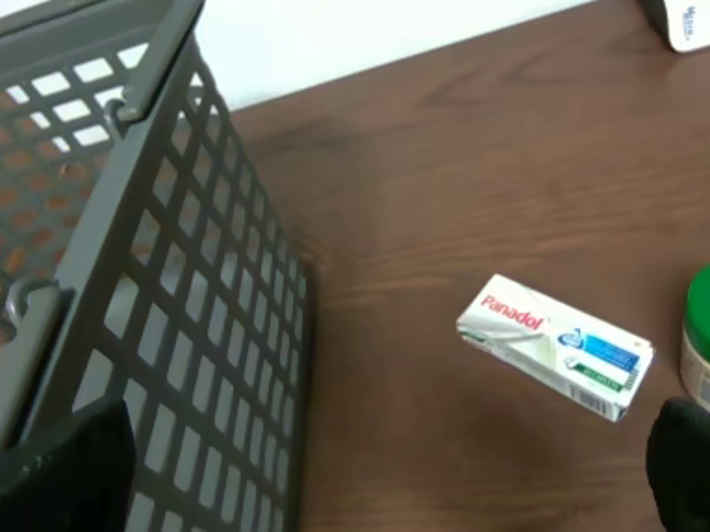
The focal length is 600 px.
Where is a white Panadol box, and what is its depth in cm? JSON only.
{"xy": [558, 343], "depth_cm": 39.0}
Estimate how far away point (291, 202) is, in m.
0.61
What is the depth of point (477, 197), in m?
0.54
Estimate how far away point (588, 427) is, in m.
0.38
